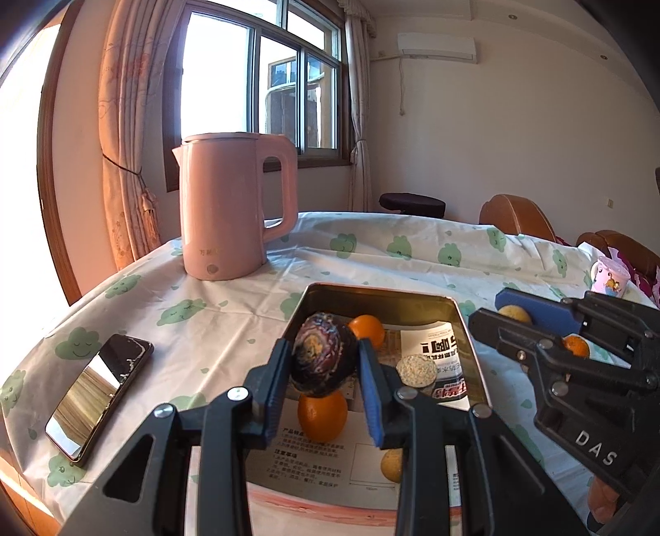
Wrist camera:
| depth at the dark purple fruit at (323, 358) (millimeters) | 105 |
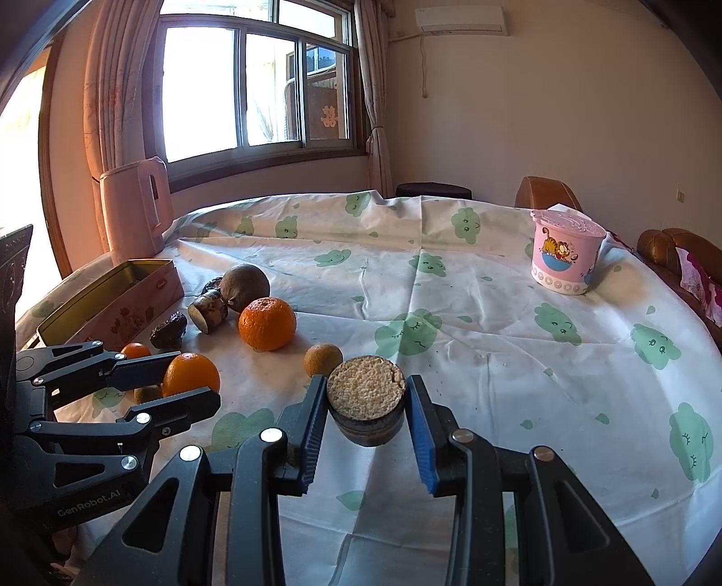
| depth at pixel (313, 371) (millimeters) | 174 |
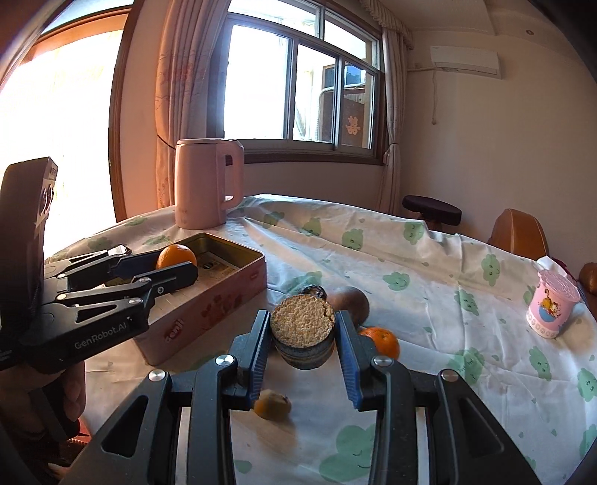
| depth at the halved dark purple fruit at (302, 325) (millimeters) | 108 |
